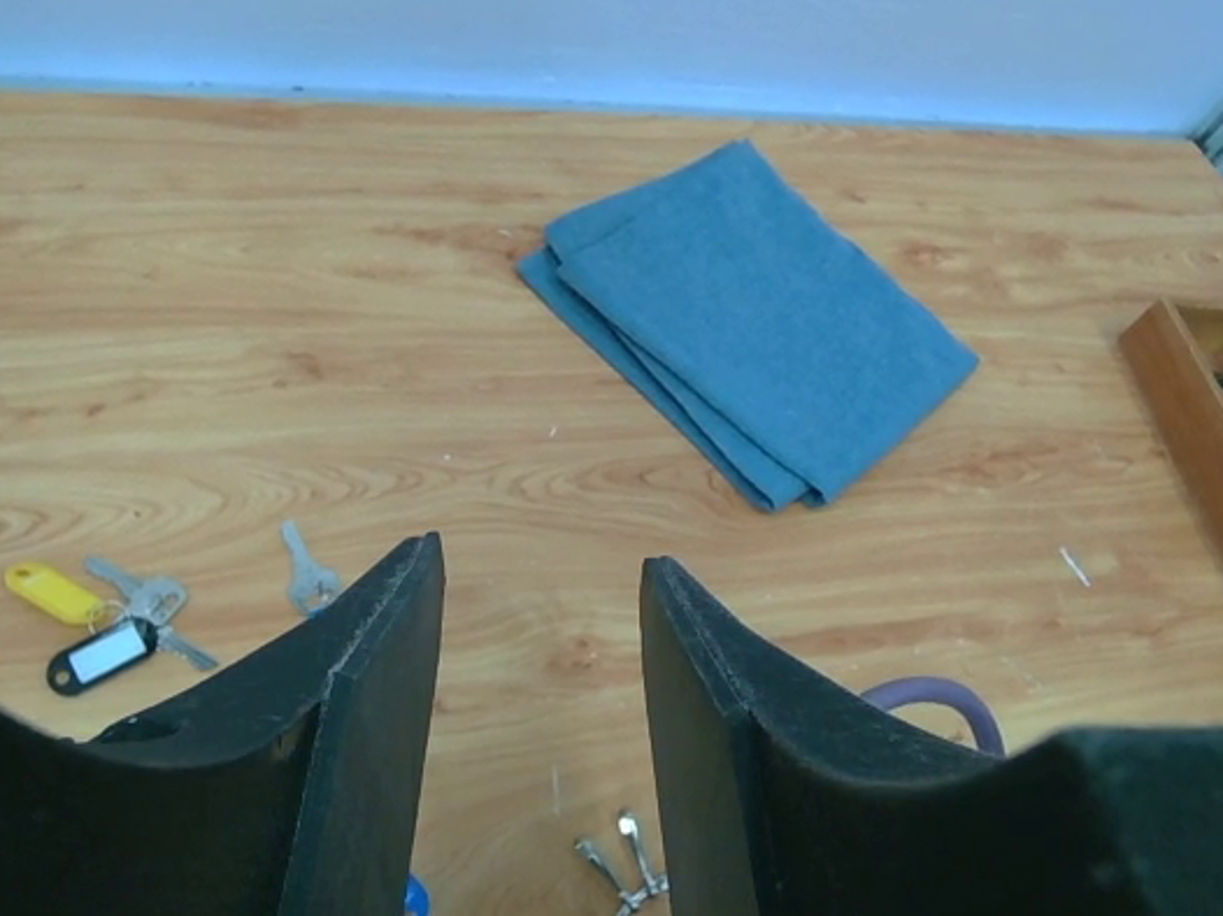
Query: Locate the blue cloth located at column 770, row 340 first; is the wooden tray located at column 1173, row 347 on its left or right side in the image?
Result: right
Query: is the blue cloth located at column 770, row 340 more than 0.2 meters across
True or false?
Result: true
